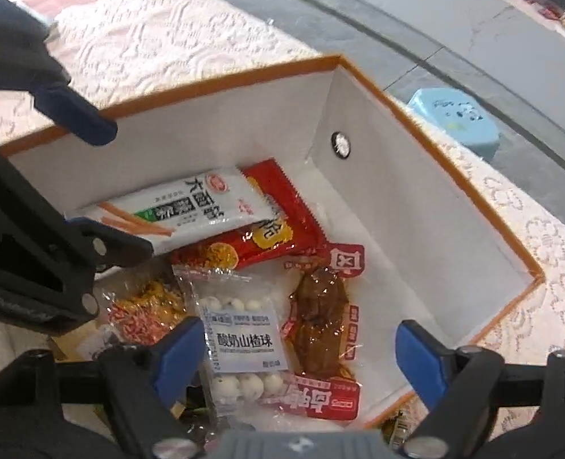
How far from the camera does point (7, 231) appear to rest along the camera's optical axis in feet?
0.324

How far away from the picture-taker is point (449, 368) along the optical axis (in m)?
0.092

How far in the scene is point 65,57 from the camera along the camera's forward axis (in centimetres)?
43.3

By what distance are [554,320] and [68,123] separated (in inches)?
16.54

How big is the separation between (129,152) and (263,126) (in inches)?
4.14

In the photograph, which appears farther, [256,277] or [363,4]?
[363,4]

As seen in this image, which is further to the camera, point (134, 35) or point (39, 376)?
point (134, 35)

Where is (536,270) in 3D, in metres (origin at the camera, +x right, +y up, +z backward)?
(0.150, -0.025, -0.221)

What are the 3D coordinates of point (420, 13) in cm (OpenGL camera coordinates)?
(52.5, 83.8, -144.3)

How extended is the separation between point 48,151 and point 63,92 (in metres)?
0.074

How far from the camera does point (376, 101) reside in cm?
29.1

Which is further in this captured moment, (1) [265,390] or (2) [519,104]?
(2) [519,104]

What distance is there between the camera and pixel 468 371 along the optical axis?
0.268ft

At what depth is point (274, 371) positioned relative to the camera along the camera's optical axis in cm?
25.0

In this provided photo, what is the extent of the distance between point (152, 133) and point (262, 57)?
0.272 meters

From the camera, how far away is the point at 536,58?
1248 millimetres

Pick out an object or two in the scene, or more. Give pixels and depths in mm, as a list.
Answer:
- red packet (274,229): 311 mm
- brown meat snack (320,314): 293 mm
- box (422,195): 285 mm

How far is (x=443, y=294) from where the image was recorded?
0.982 ft
